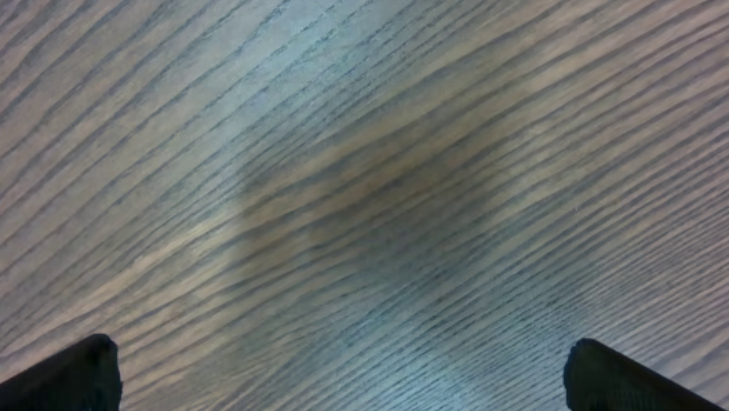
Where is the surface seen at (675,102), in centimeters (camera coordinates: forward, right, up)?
(17.4, 12.0, 4.0)

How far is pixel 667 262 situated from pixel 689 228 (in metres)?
0.016

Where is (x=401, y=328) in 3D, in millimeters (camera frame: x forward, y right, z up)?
(196, 16, -54)

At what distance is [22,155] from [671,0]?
0.262 meters

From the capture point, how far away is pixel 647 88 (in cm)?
17.3

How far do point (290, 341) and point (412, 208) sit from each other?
0.262 feet

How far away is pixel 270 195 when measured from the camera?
0.600ft

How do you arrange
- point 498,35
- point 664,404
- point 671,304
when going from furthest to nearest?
point 671,304, point 498,35, point 664,404

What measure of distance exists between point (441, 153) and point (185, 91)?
0.343 feet

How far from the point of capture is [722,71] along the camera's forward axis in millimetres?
171

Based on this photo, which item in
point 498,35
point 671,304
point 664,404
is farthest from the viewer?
point 671,304

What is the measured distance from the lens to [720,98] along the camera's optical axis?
17.3 centimetres

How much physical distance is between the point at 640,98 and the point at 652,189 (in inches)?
1.46

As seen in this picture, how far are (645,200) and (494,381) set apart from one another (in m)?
0.100

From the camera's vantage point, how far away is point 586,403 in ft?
0.295

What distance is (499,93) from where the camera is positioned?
6.82 inches

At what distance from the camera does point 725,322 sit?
195mm

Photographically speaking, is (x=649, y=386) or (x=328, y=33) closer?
(x=649, y=386)

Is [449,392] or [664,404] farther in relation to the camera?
[449,392]

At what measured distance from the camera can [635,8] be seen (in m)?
0.166

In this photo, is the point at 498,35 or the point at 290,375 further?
the point at 290,375

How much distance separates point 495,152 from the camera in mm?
178

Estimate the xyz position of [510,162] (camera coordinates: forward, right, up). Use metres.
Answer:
(0.179, 0.058, 0.017)
